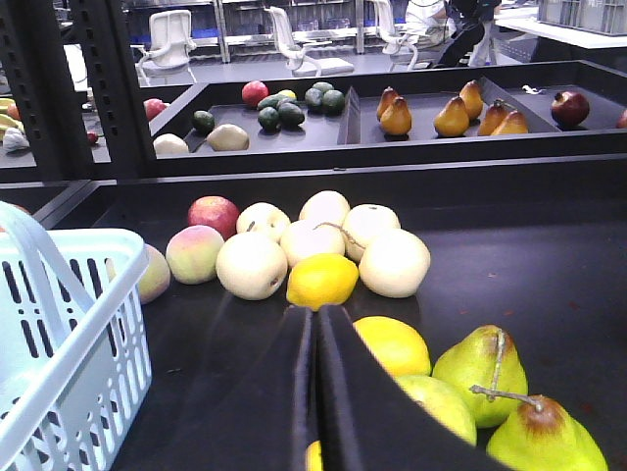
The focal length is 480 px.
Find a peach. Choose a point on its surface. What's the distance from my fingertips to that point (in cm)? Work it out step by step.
Where the fingertips would meet: at (310, 342), depth ≈ 12.0 cm
Peach: at (192, 249), depth ≈ 61.7 cm
Forward = object depth - fingertip depth = 61.7 - 12.0 = 49.7 cm
Right of the fingertips ≈ -14.9 cm
Down from the fingertips ≈ 0.6 cm
Total distance = √(forward² + right² + down²) = √(49.7² + (-14.9)² + 0.6²) = 51.9 cm
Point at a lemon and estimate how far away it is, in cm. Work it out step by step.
Position in the image: (323, 279)
Edge pixels: (292, 270), (352, 291)
Span in pixels = √((352 - 292)² + (291 - 270)²) = 64 px
Actual span ≈ 7.4 cm
Distance = focal length × actual span / span in pixels = 480 × 7.4 / 64 = 55.5 cm
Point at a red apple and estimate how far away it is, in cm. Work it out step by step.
Position in the image: (569, 107)
Edge pixels: (555, 94), (582, 121)
Span in pixels = √((582 - 555)² + (121 - 94)²) = 38 px
Actual span ≈ 8.3 cm
Distance = focal length × actual span / span in pixels = 480 × 8.3 / 38 = 104.8 cm
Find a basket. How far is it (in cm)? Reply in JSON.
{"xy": [74, 363], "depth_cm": 30.5}
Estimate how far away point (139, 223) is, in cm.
82.8
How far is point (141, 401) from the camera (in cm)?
45.3
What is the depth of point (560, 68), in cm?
148.1
